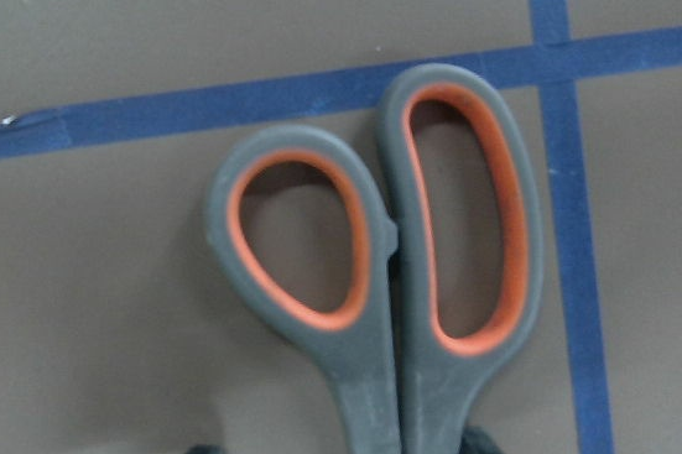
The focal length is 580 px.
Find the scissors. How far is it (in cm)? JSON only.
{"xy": [402, 421], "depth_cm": 13.7}
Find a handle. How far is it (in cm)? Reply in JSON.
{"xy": [447, 370], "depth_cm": 13.5}
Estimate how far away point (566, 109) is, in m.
0.149
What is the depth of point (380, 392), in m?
0.133
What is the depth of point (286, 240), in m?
0.142
